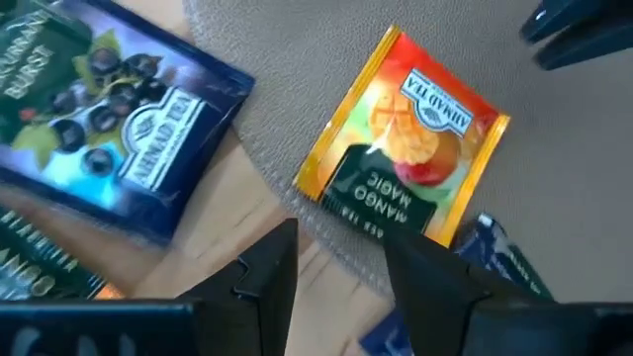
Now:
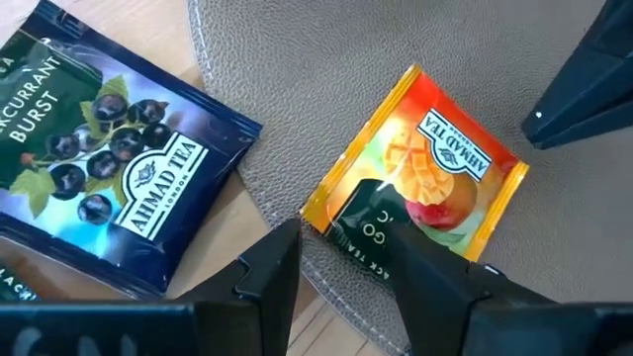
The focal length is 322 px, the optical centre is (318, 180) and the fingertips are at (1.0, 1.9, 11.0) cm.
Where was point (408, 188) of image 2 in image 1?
[396, 150]
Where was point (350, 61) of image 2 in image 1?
[341, 21]
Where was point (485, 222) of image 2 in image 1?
[469, 175]
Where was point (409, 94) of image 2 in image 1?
[391, 56]
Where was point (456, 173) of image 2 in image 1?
[440, 131]
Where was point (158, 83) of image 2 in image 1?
[150, 37]
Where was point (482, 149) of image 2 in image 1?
[463, 105]
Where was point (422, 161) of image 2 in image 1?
[407, 123]
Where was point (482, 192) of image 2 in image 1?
[465, 147]
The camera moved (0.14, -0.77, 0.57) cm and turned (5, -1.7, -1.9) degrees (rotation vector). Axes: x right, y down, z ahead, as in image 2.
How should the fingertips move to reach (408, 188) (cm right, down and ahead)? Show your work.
In image 1: (396, 150)
Lens distortion: small
With the camera's turn undone = (396, 150) rotated by (-5, 1.7, 1.9) degrees = (406, 181)
Shift in y = 181 − 188 = -7 px, too small to triangulate
Depth ≈ 12.0 cm
Right of the camera = (x − centre x) × depth / focal length = (408 − 318) × 12.0 / 322 = 3.4 cm
Down from the camera = (y − centre y) × depth / focal length = (188 − 180) × 12.0 / 322 = 0.3 cm
From the fingertips = (right, down, depth) − fingertips = (3.4, 0.3, 12.0) − (1.0, 1.9, 11.0) = (2.4, -1.6, 1.0) cm
Between the fingers? no
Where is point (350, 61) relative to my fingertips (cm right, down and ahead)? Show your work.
In image 1: (341, 21)
Lens distortion: small, but the shift is too small to rely on once the turn is undone
Depth ≈ 12.8 cm
Right of the camera = (x − centre x) × depth / focal length = (350 − 318) × 12.8 / 322 = 1.3 cm
Down from the camera = (y − centre y) × depth / focal length = (61 − 180) × 12.8 / 322 = -4.7 cm
From the fingertips = (right, down, depth) − fingertips = (1.3, -4.7, 12.8) − (1.0, 1.9, 11.0) = (0.3, -6.6, 1.8) cm
Between the fingers? no
